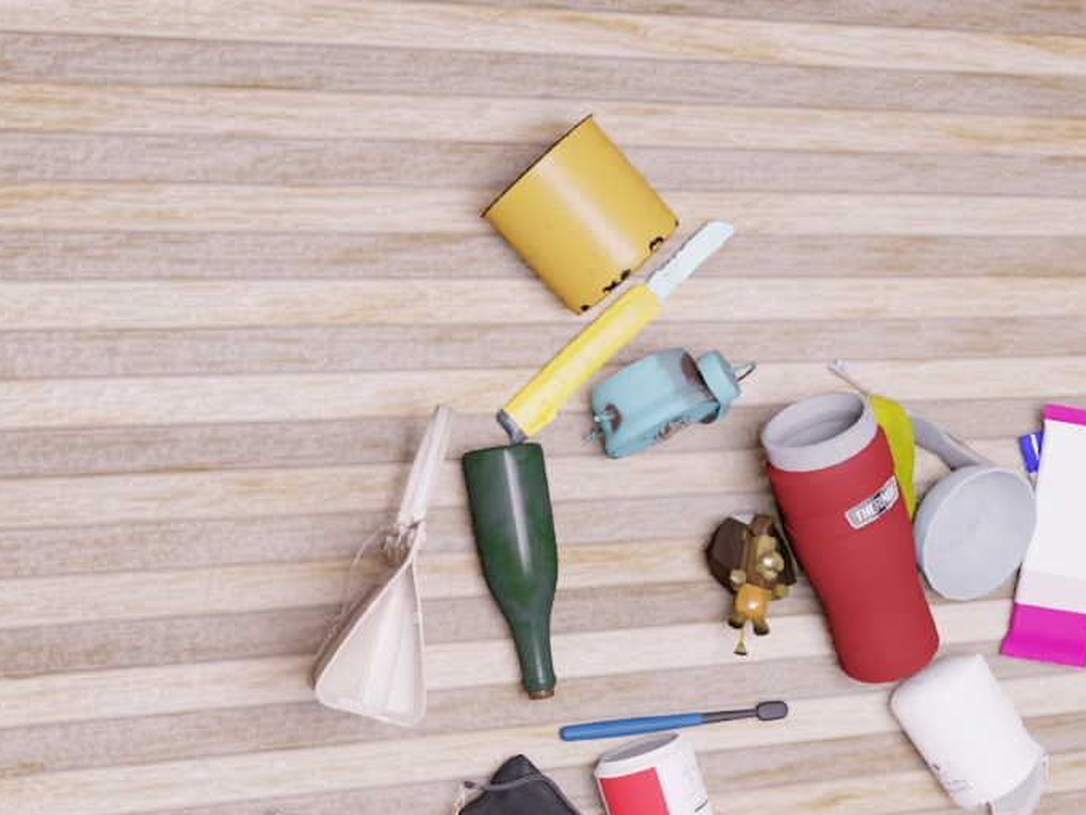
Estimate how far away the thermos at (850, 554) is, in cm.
103.0
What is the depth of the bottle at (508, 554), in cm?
99.8
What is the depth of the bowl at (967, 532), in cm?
109.5
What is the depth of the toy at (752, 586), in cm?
104.1
